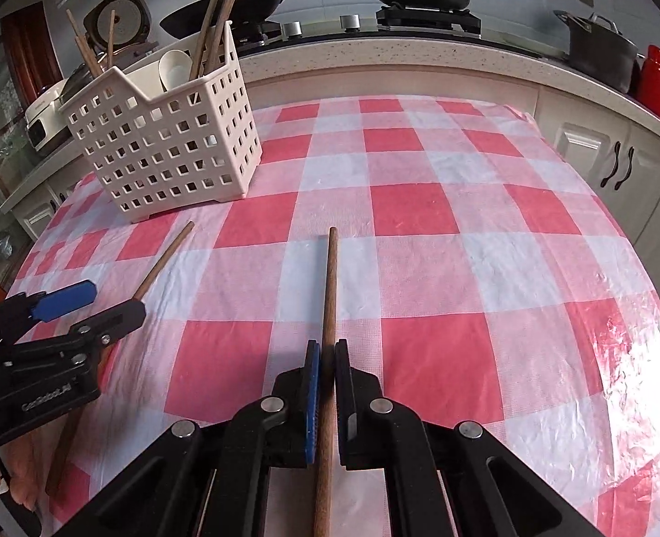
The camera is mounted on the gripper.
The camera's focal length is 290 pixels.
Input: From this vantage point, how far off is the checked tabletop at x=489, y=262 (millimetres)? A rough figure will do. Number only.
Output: 152
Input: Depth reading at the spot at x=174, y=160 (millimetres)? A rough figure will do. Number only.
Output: 188
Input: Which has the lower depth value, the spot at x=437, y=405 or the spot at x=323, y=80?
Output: spot at x=437, y=405
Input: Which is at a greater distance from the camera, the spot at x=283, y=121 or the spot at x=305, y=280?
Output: spot at x=283, y=121
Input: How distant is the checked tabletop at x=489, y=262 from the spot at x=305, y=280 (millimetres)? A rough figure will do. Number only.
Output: 110
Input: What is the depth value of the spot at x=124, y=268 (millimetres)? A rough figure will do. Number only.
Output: 195
